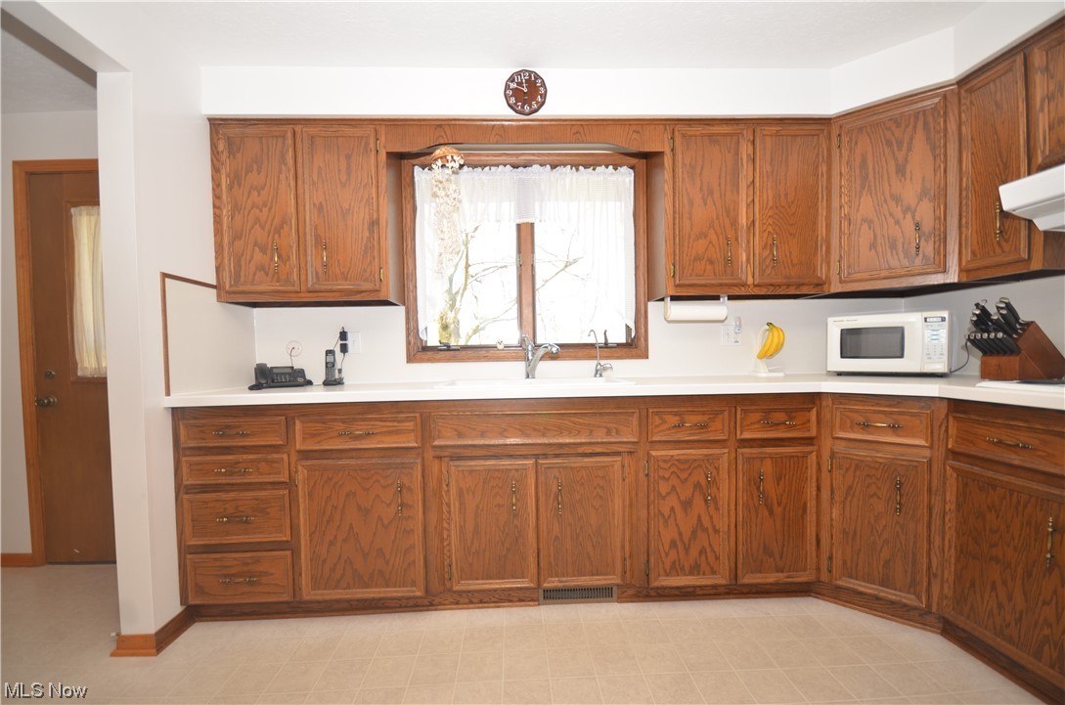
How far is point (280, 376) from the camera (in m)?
2.064
